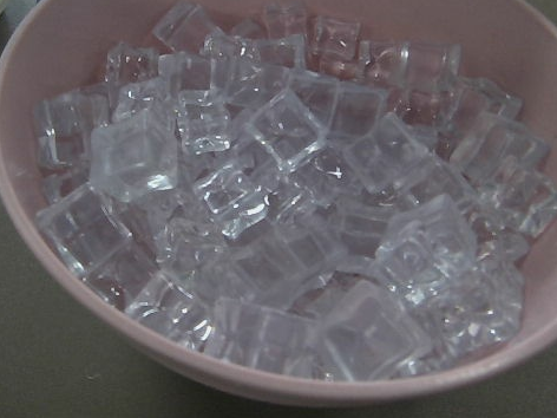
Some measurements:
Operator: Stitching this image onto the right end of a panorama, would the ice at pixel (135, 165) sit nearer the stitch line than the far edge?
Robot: yes
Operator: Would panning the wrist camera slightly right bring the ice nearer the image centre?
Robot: no
